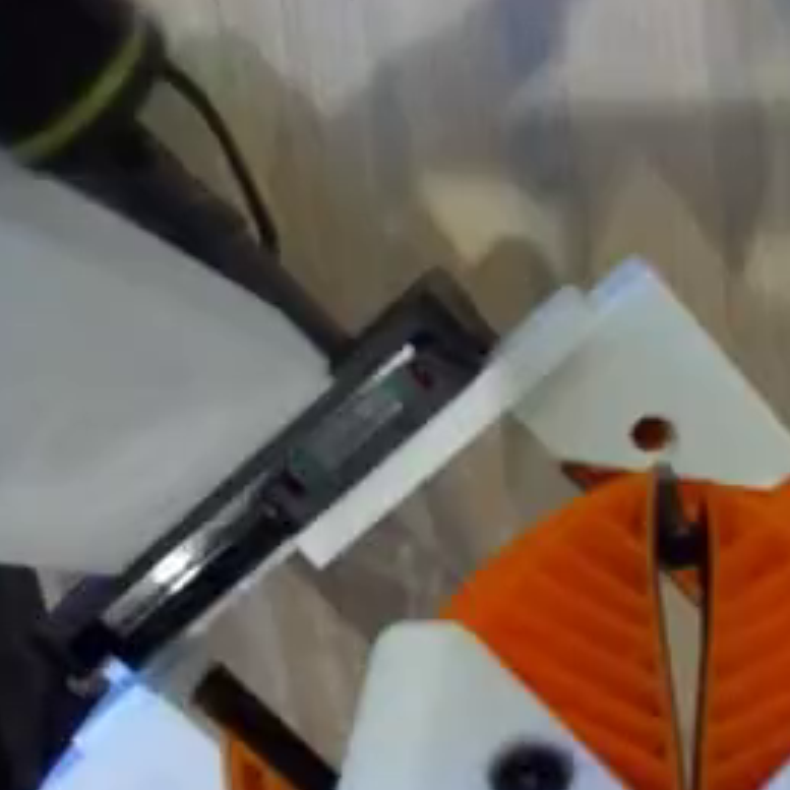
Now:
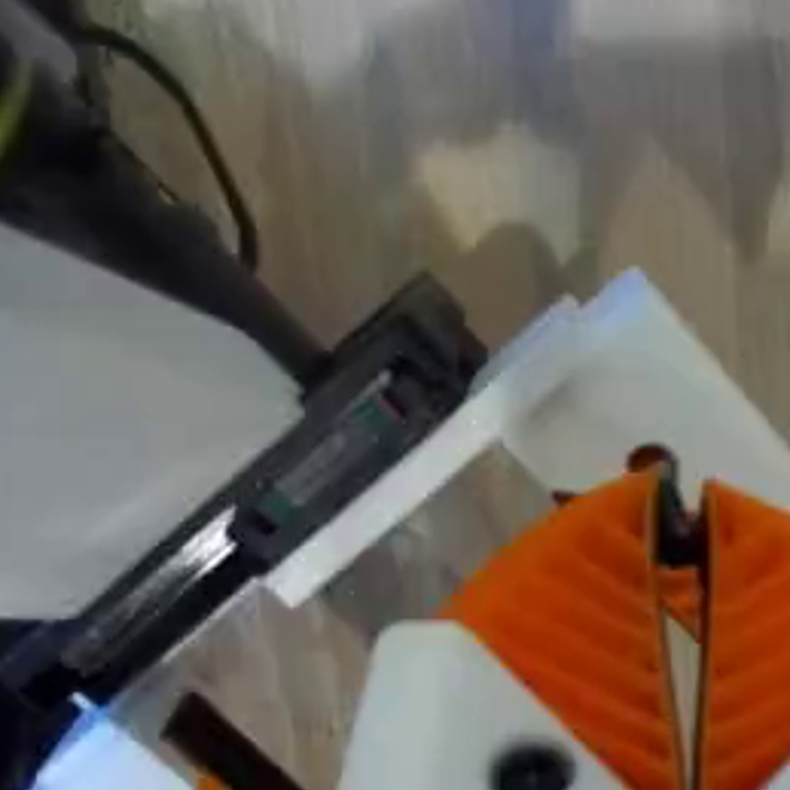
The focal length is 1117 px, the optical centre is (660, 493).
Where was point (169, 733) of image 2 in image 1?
[198, 698]
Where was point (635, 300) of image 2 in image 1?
[638, 283]
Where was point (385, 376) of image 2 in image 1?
[409, 349]
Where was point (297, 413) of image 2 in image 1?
[325, 385]
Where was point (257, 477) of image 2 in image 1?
[289, 445]
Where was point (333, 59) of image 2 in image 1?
[342, 84]
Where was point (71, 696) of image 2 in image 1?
[107, 659]
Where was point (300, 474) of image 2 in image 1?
[329, 438]
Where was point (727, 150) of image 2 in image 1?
[715, 167]
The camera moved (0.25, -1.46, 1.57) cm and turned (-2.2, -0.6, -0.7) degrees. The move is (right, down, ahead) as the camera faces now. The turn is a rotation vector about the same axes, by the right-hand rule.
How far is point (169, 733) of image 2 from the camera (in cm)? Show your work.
In image 1: (198, 698)
Lens distortion: small
With the camera's turn undone = (198, 698) rotated by (2.2, 0.6, 0.7) degrees = (212, 648)
Disparity in y = 648 − 733 = -85 px
Pixels from centre = 648 − 493 = 155 px
Depth = (focal length × move down − pixels from centre × move ahead) ÷ disparity = (1117 × (-1.46) − 155 × 1.57) ÷ (-85) = (-1630.82 − 243.35) ÷ (-85) = -1874.17 ÷ (-85) = 22.0 cm
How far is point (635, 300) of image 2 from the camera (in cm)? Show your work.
In image 1: (638, 283)
Lens distortion: small
With the camera's turn undone = (638, 283) rotated by (2.2, 0.6, 0.7) degrees = (652, 238)
Disparity in y = 238 − 300 = -62 px
Pixels from centre = 238 − 493 = -255 px
Depth = (focal length × move down − pixels from centre × move ahead) ÷ disparity = (1117 × (-1.46) − (-255) × 1.57) ÷ (-62) = (-1630.82 − (-400.35)) ÷ (-62) = -1230.47 ÷ (-62) = 19.8 cm
